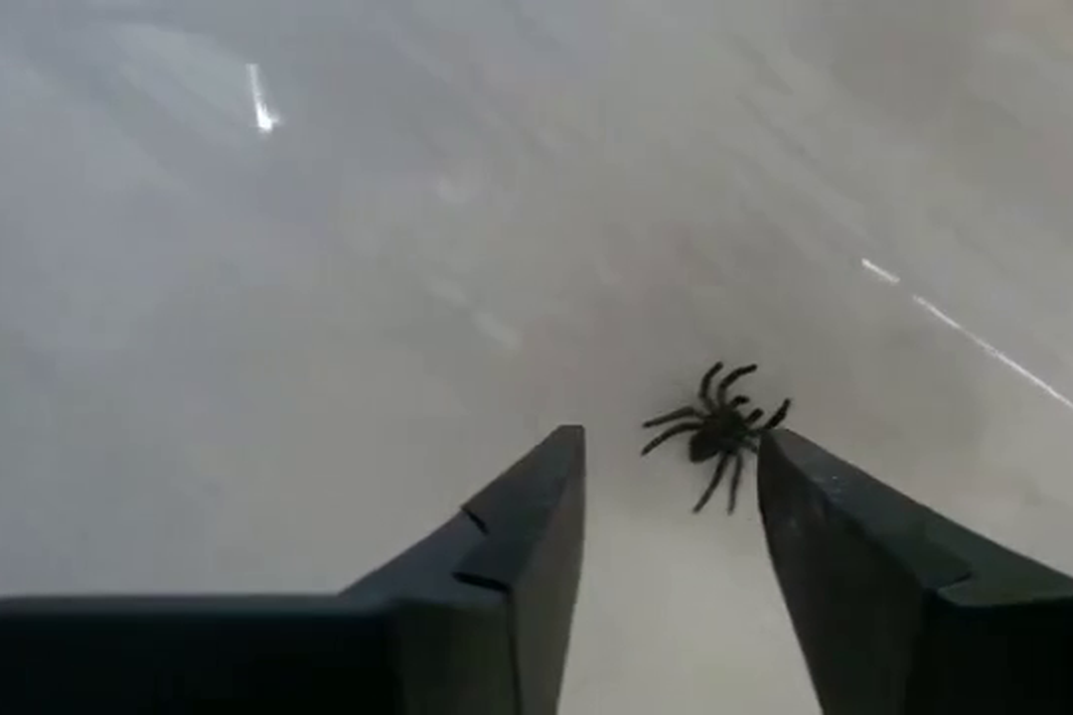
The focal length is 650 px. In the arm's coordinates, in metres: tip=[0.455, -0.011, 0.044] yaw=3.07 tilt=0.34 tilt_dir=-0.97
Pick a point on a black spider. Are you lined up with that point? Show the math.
Black spider: at (730, 433)
Spot straight below the gripper: (713, 420)
Gap right in the image: about 0.004 m
Gap up in the image: about -0.003 m
Image right, in the arm's axes = (cos(yaw), sin(yaw)) = (cos(3.07), sin(3.07)) = (-0.997, 0.072)
Image up, in the arm's axes = (-sin(yaw), cos(yaw)) = (-0.072, -0.997)
Move = gap right * image right + gap up * image up = 0.004 * (-0.997, 0.072) + (-0.003) * (-0.072, -0.997) = (-0.004, 0.003) m
Target = tip + move = (0.455, -0.011) + (-0.004, 0.003) = (0.451, -0.008) m
Length of the move = sqrt((-0.004)^2 + 0.003^2) = 0.005 m
Lined up (within 0.02 m)? 0.005 < 0.02, so yes
